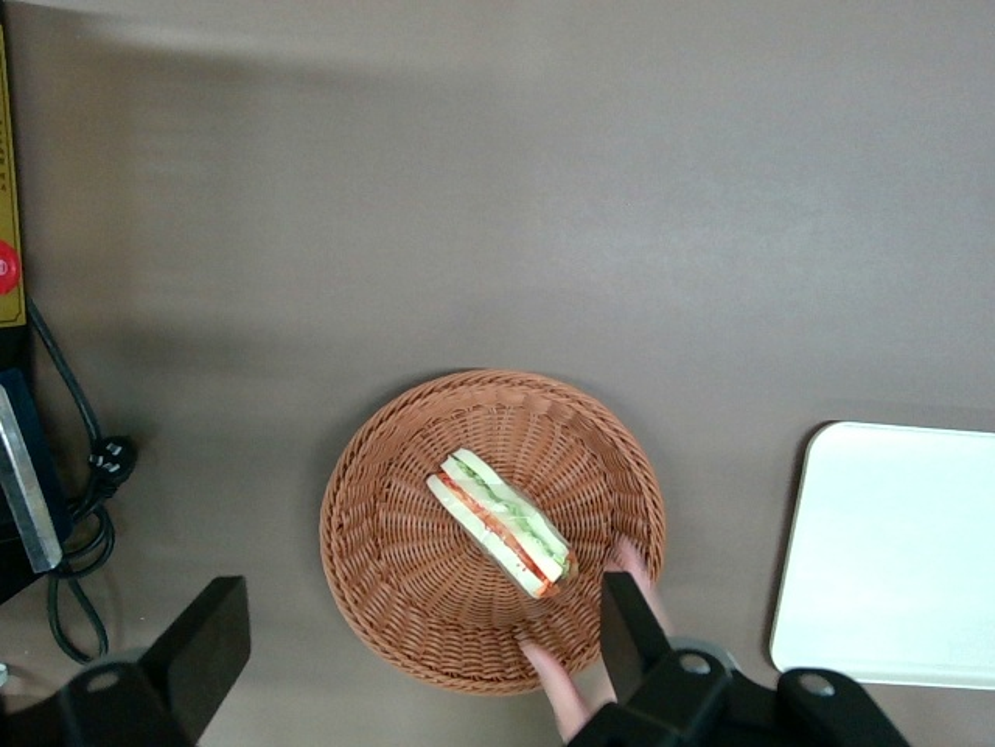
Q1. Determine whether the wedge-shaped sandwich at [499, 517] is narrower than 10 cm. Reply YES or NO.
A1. YES

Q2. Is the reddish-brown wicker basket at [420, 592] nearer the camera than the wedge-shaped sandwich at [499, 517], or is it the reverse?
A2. It's the wedge-shaped sandwich.

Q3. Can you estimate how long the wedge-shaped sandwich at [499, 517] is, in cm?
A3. Maybe 13.9 cm.

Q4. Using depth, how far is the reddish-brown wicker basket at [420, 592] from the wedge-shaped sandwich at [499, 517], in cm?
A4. About 13.5 cm.

